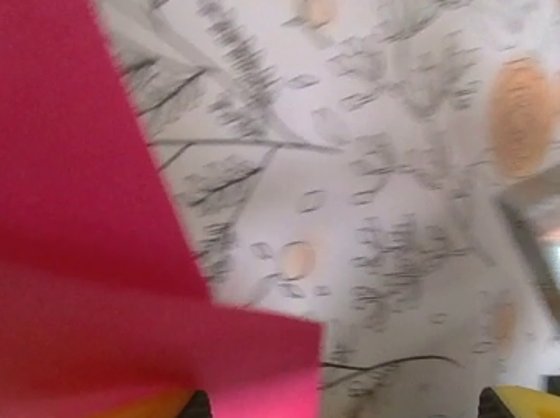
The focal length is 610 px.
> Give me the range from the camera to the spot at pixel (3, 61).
9 centimeters.
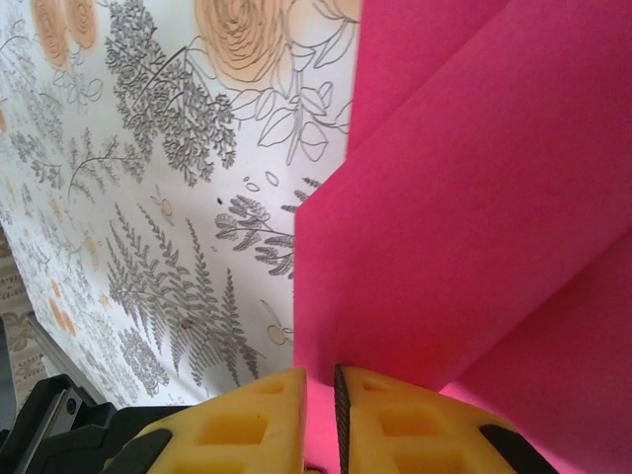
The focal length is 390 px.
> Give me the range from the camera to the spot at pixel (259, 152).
11 centimeters.
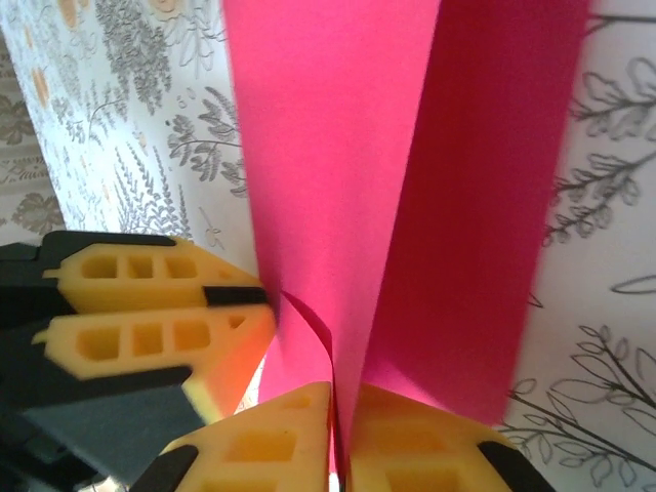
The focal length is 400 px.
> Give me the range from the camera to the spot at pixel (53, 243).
12 centimeters.
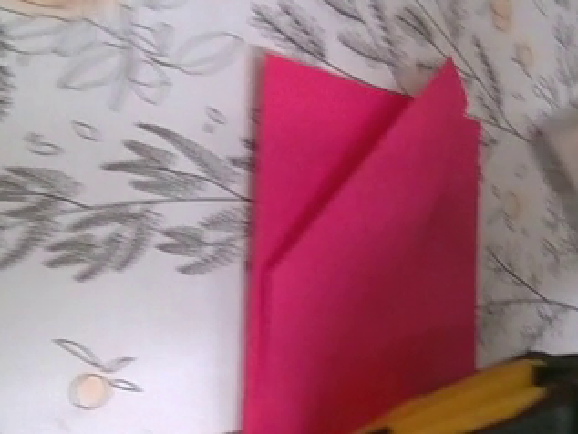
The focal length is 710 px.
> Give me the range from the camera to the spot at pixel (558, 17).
28 centimeters.
